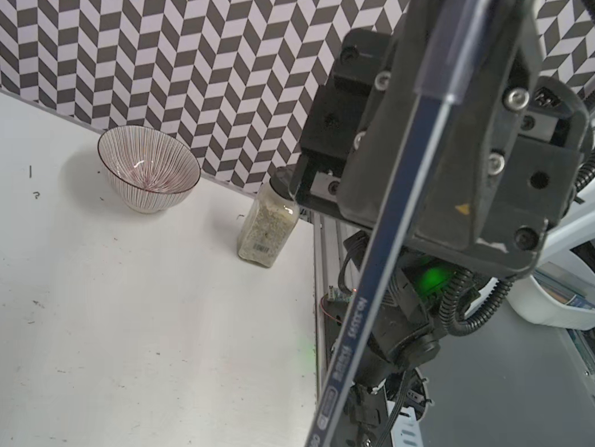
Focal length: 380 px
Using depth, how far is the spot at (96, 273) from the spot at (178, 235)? About 11.5 cm.
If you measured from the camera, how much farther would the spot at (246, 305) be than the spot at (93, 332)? That's about 10.9 cm.
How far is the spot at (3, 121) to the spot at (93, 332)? ~30.2 cm
